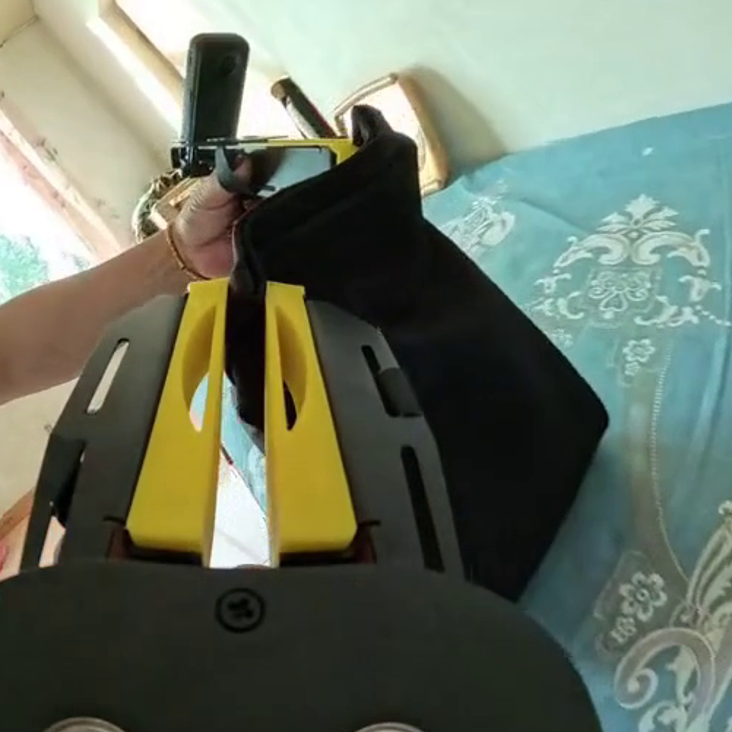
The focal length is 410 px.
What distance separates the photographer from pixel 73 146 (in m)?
2.77

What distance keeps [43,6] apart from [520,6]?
14.192 feet

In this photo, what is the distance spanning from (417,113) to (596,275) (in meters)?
0.89

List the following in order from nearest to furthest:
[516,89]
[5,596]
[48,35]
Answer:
[5,596] < [516,89] < [48,35]

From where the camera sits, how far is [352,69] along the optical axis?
1.30 metres

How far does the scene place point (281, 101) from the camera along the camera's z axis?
1.64 meters

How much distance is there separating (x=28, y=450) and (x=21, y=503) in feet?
2.05

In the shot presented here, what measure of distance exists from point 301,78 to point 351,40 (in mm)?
402

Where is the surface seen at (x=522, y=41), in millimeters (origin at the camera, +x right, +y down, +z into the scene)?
(495, -826, 879)

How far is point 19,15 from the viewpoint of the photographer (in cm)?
198.1

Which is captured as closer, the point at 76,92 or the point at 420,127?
the point at 420,127

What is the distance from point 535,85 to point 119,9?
2.95m

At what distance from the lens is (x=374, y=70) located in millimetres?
1248

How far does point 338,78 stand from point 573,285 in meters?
1.27

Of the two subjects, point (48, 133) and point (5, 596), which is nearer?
point (5, 596)

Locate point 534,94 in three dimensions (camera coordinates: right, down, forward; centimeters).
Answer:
(54.1, -73.5, 100.2)

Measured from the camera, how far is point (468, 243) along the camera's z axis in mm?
1025

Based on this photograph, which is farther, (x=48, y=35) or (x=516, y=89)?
(x=48, y=35)

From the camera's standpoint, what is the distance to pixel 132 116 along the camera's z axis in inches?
114.78

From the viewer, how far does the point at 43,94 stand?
2.47 meters

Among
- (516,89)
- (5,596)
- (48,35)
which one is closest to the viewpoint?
(5,596)

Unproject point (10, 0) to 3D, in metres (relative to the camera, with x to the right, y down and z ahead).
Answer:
(-3.026, -3.343, 1.726)

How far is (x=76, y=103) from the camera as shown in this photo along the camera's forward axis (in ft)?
8.76
